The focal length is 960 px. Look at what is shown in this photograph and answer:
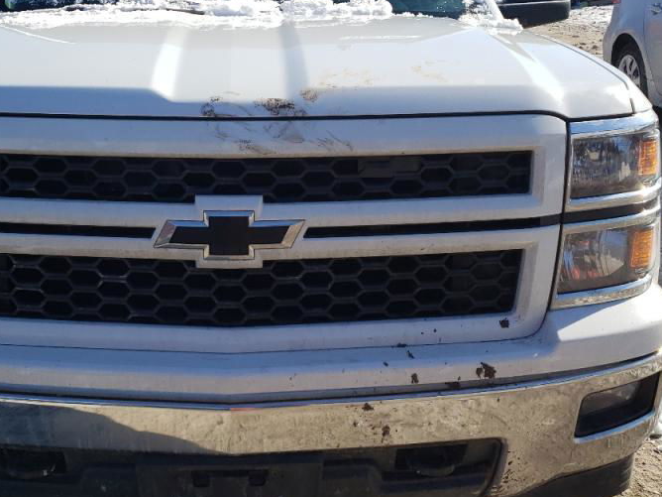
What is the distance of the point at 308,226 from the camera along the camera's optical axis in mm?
2043

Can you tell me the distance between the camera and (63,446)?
79.5 inches

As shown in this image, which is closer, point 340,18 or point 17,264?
point 17,264

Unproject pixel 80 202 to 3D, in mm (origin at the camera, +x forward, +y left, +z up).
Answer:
(2012, 534, 97)

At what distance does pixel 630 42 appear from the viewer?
842cm

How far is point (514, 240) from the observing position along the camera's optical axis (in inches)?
85.2

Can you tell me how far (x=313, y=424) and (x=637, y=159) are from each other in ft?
3.19

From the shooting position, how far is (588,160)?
7.21 feet

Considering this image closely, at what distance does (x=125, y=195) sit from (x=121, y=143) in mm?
121

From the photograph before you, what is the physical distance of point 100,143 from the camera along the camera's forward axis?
1.98 meters

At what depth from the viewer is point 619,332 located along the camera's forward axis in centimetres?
223

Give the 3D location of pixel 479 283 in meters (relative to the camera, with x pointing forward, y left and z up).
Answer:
(2.21, -0.33, -0.08)

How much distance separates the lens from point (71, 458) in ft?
6.76

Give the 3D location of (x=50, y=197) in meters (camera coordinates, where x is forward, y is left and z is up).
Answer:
(2.04, 0.61, 0.11)

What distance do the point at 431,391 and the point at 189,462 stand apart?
1.75 ft

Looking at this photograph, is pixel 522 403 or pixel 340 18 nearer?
pixel 522 403

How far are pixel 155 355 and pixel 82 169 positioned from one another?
43 centimetres

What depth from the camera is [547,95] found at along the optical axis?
7.15 ft

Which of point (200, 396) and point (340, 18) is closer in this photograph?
point (200, 396)

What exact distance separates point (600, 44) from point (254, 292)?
41.7 ft

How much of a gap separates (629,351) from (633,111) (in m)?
0.55
